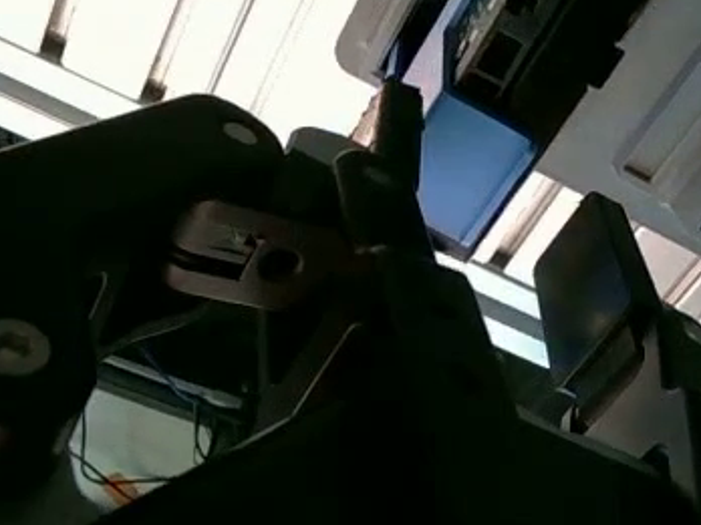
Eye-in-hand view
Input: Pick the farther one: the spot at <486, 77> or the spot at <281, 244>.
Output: The spot at <486, 77>.
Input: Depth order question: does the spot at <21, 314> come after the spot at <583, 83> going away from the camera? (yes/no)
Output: No.
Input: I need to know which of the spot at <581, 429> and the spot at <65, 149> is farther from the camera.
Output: The spot at <581, 429>.
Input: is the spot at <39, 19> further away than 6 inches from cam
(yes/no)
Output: Yes.
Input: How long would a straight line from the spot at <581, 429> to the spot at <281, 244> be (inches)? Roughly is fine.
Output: About 2 inches.
